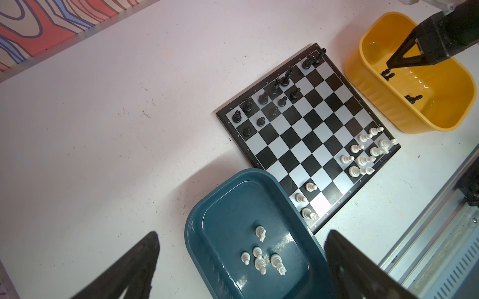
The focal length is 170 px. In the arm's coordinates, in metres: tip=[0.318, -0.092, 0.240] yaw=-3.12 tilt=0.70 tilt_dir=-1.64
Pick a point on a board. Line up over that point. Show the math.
Board: pixel (303, 139)
Spot straight below the gripper: (229, 206)
Error right in the image ~ 0.149 m
Error up in the image ~ 0.120 m
Image right, in the arm's axes = (cos(yaw), sin(yaw)) = (cos(-3.12), sin(-3.12)) = (-1.000, -0.022)
Image up, in the arm's axes = (-sin(yaw), cos(yaw)) = (0.022, -1.000)
Move = error right * image right + error up * image up = 0.149 * (-1.000, -0.022) + 0.120 * (0.022, -1.000) = (-0.146, -0.123) m
Target = tip + move = (0.318, -0.092) + (-0.146, -0.123) = (0.172, -0.215) m
Distance to move = sqrt((-0.146)**2 + (-0.123)**2) = 0.191 m
Lined up before the move (within 0.02 m)? 0.191 >= 0.02, so no
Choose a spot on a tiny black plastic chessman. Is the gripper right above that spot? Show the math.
Tiny black plastic chessman: pixel (285, 80)
Spot straight below the gripper: (229, 206)
Error right in the image ~ 0.111 m
Error up in the image ~ 0.230 m
Image right, in the arm's axes = (cos(yaw), sin(yaw)) = (cos(-3.12), sin(-3.12)) = (-1.000, -0.022)
Image up, in the arm's axes = (-sin(yaw), cos(yaw)) = (0.022, -1.000)
Move = error right * image right + error up * image up = 0.111 * (-1.000, -0.022) + 0.230 * (0.022, -1.000) = (-0.106, -0.232) m
Target = tip + move = (0.318, -0.092) + (-0.106, -0.232) = (0.212, -0.324) m
Distance to move = sqrt((-0.106)**2 + (-0.232)**2) = 0.255 m
Lined up (within 0.02 m)? 0.255 >= 0.02, so no
